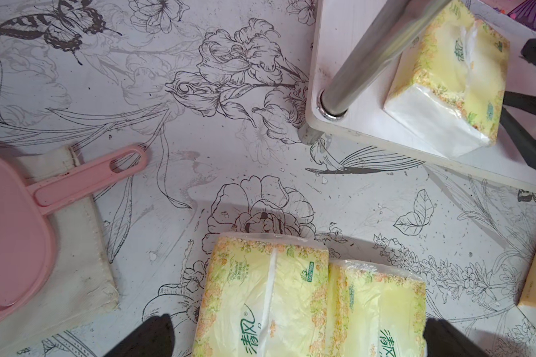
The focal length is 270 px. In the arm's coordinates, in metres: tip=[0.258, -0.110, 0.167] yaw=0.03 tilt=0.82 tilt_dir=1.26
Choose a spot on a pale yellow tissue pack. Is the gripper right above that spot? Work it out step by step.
Pale yellow tissue pack: pixel (449, 82)
Spot straight below the gripper: (248, 300)
Error right in the picture ≈ 0.143 m
Error up in the picture ≈ 0.156 m
Picture right, in the arm's axes = (cos(yaw), sin(yaw)) = (cos(0.03), sin(0.03)) = (1.000, 0.030)
Picture up, in the arm's axes = (-sin(yaw), cos(yaw)) = (-0.030, 1.000)
Move = error right * picture right + error up * picture up = 0.143 * (1.000, 0.030) + 0.156 * (-0.030, 1.000) = (0.138, 0.160) m
Goal = tip + move = (0.258, -0.110) + (0.138, 0.160) = (0.396, 0.050) m
Length of the move = sqrt(0.138^2 + 0.160^2) = 0.211 m
Lined up (within 0.02 m)? 0.211 >= 0.02, so no
